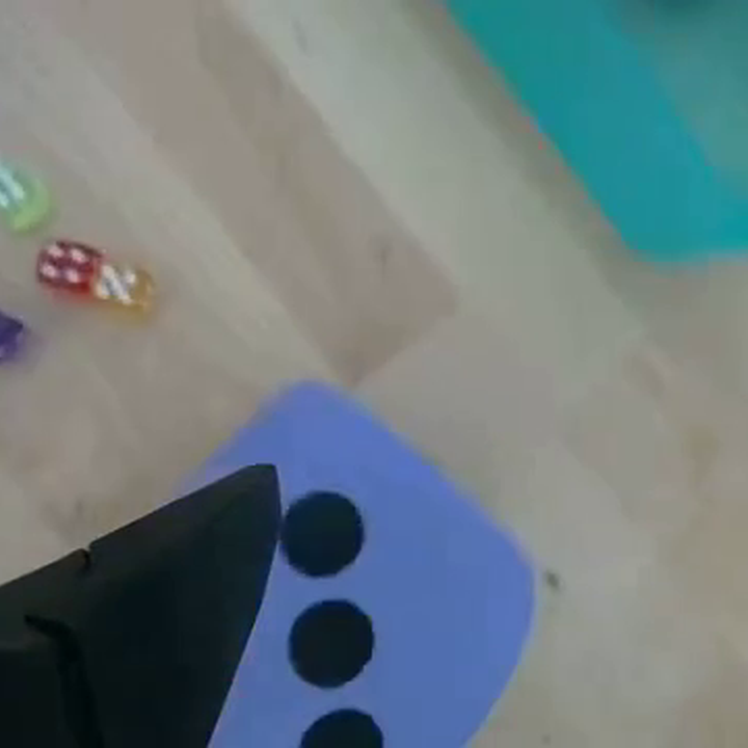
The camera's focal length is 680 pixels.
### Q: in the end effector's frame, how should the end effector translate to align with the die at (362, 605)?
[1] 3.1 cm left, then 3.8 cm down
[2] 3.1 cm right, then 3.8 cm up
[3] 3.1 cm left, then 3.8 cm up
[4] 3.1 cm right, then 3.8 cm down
[1] 3.1 cm left, then 3.8 cm down

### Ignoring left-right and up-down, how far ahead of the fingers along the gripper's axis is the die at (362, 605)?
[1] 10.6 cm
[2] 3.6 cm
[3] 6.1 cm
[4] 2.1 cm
[4] 2.1 cm

